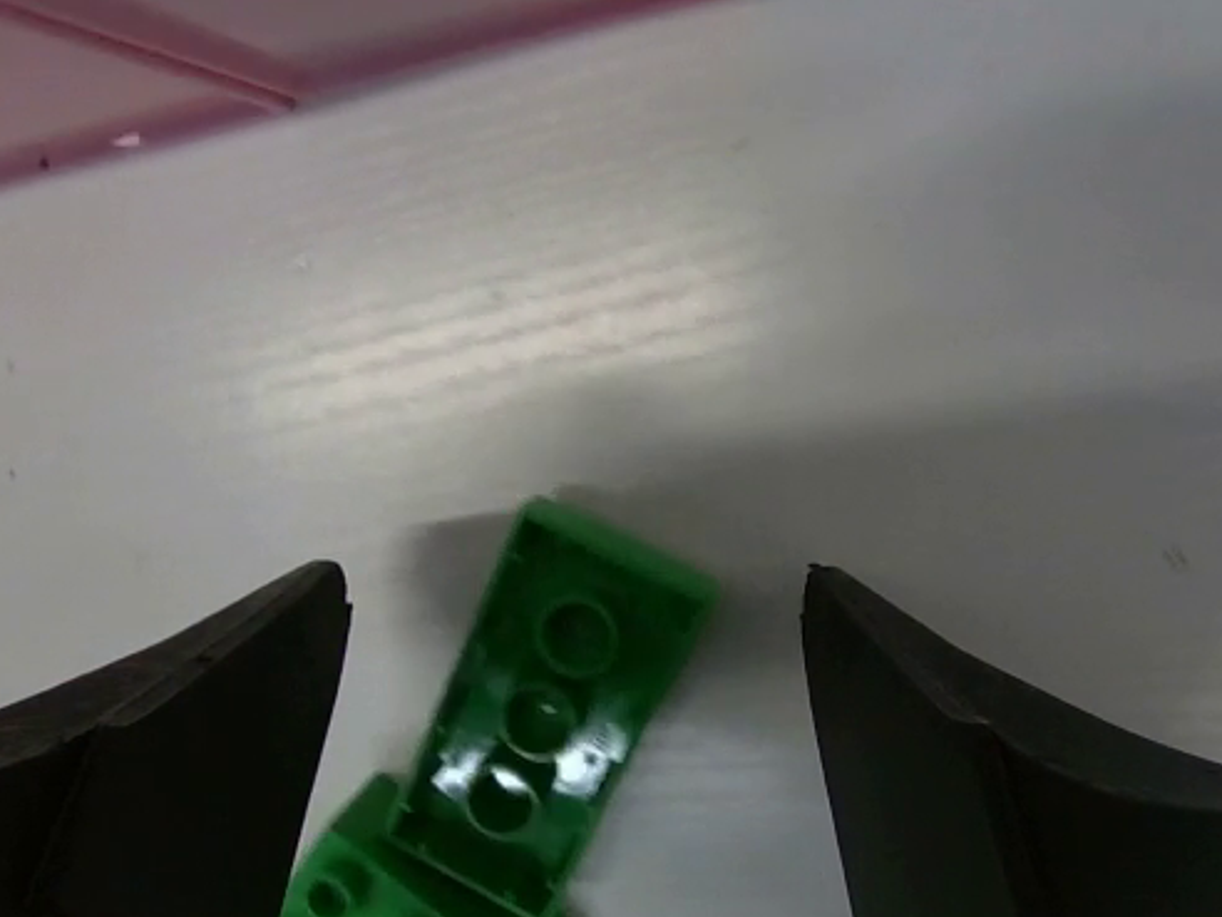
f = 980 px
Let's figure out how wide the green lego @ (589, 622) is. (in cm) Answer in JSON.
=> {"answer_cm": 3.1}
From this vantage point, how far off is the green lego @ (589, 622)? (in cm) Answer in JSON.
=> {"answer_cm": 14.7}
